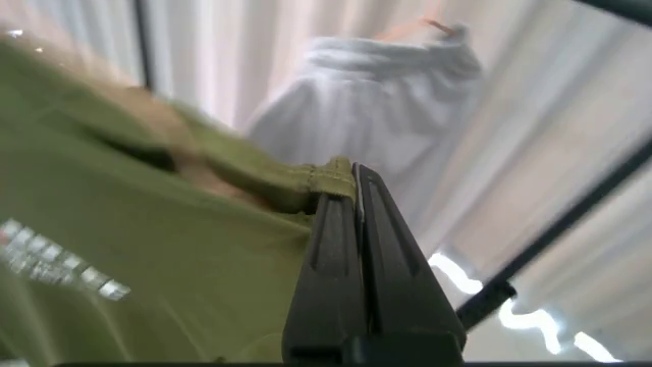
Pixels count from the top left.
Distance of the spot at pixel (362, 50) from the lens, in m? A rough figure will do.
0.36
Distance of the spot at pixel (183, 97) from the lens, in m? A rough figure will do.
1.64
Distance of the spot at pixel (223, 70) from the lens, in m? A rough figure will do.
1.41
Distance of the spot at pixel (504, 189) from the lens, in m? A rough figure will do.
1.12
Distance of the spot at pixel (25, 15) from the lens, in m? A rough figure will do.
1.67
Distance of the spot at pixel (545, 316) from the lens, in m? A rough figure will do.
1.35
